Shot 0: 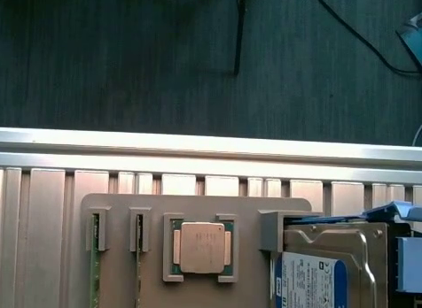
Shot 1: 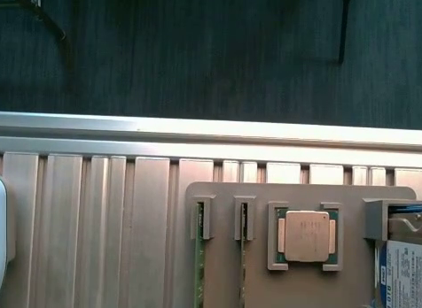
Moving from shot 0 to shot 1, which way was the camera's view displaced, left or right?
Left
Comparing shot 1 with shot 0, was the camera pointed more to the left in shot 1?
Yes
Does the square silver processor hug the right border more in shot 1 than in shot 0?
Yes
